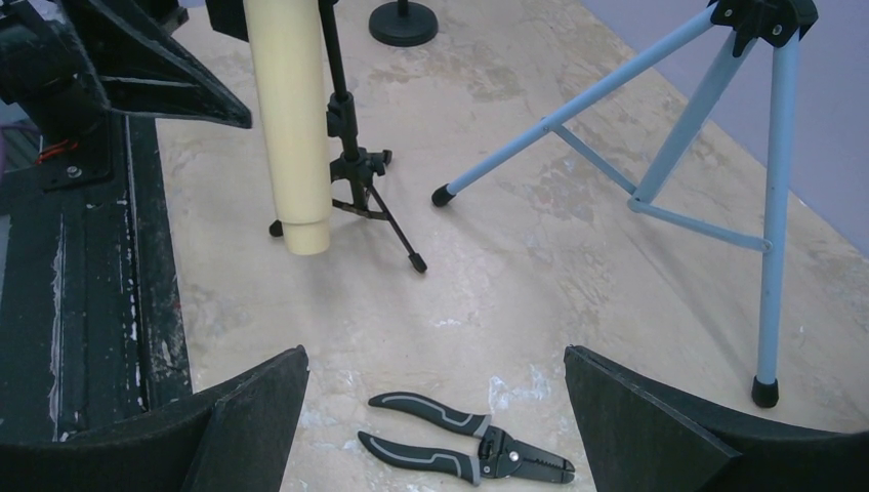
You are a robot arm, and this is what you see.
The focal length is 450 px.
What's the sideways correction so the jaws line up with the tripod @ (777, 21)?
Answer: 22.1 cm right
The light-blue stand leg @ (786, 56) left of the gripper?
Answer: nope
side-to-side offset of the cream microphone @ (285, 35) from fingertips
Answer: 7.0 cm left
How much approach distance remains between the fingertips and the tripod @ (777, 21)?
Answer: 22.3 cm
